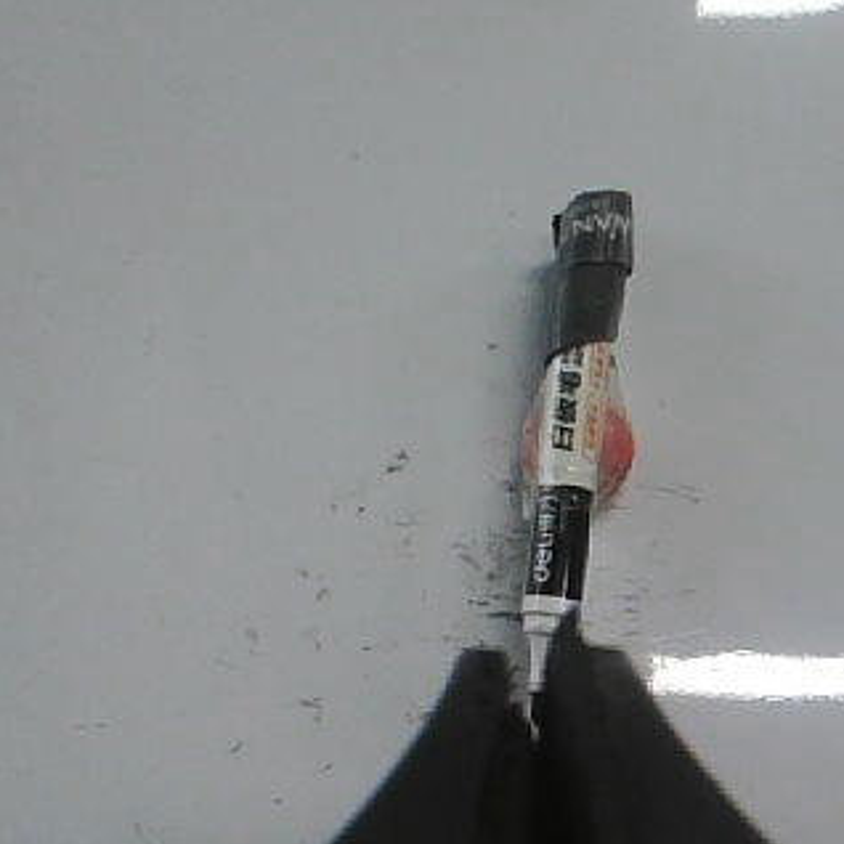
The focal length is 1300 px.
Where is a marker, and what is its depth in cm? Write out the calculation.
Location: (579, 444)
Endpoints: (575, 609), (582, 195)
Size in the image = sqrt((582 - 575)**2 + (609 - 195)**2) = 414 px
Real size ~ 10.6 cm
Distance from the camera = focal length * real size / size in the image = 1300 * 10.6 / 414 = 33.3 cm
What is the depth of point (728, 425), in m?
0.352
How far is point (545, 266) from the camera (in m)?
0.362
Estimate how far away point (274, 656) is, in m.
0.339
